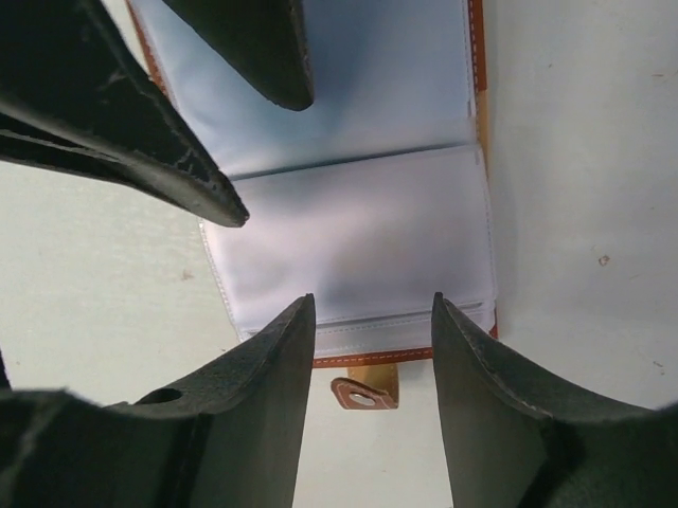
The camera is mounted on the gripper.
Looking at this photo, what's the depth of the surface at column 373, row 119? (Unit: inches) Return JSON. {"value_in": 6.1}
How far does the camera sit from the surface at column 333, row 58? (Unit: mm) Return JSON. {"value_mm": 148}
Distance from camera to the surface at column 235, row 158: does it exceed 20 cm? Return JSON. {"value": false}
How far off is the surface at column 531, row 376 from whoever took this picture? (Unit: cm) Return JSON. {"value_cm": 8.1}
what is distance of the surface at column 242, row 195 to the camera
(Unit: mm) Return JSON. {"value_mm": 161}
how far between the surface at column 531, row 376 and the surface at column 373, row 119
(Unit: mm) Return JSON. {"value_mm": 102}
